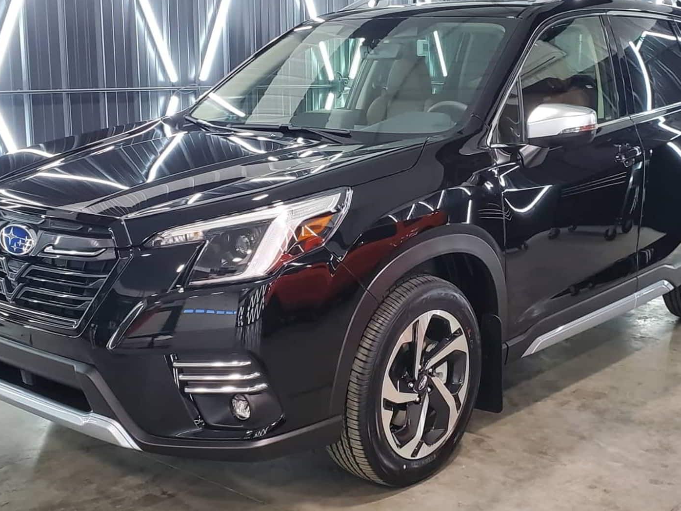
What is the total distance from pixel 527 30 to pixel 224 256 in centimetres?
160

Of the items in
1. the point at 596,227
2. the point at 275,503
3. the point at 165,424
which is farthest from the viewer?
the point at 596,227

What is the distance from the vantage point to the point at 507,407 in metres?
3.84

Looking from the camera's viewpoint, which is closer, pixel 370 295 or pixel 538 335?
pixel 370 295

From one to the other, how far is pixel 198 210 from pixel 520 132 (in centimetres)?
132

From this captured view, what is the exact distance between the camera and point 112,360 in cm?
252

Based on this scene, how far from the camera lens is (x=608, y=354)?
4.54 meters

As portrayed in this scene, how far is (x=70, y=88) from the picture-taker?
5142 mm

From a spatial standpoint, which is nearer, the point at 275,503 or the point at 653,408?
the point at 275,503

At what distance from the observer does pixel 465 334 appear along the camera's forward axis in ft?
10.2

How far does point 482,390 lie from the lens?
10.9 feet

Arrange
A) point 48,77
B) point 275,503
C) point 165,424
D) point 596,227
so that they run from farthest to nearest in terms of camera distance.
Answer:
point 48,77
point 596,227
point 275,503
point 165,424

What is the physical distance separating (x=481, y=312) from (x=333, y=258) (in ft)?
2.76

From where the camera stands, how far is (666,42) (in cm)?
426

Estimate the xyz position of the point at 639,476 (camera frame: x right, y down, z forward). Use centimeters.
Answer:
(106, 78, 320)

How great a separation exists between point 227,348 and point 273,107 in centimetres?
149

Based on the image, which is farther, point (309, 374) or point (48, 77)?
point (48, 77)

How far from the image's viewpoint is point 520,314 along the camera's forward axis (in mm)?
3374

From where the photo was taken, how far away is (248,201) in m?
2.61

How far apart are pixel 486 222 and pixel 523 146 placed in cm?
36

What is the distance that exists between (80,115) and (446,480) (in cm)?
321

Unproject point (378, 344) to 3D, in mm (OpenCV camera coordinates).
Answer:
(115, 271, 2760)

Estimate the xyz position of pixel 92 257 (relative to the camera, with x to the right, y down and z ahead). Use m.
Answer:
(-0.70, 0.01, 2.58)
